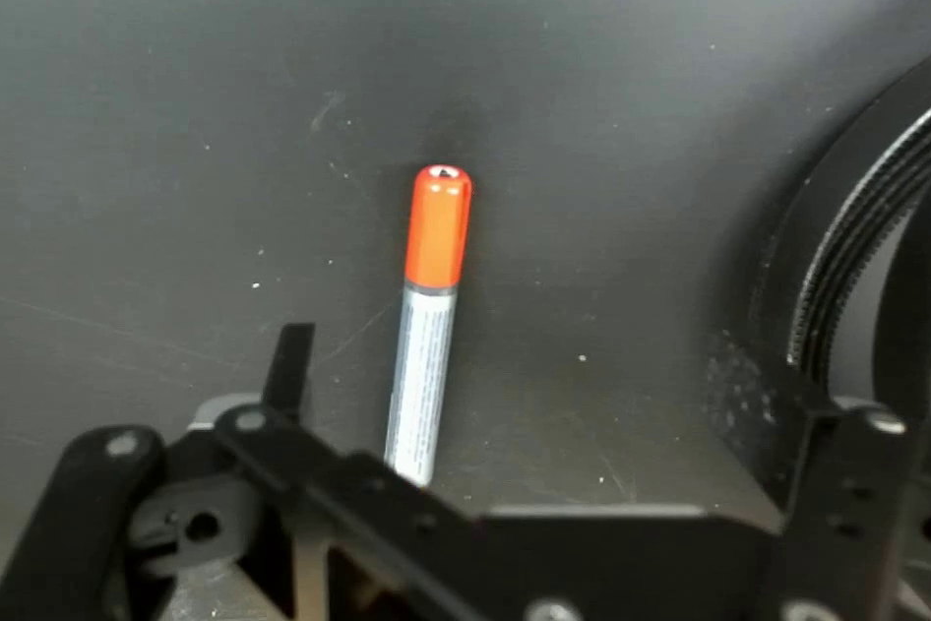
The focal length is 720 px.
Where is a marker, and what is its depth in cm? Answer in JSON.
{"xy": [444, 186], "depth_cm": 22.0}
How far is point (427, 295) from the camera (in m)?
0.24
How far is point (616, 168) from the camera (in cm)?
23.2
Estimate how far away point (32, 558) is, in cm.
8.5
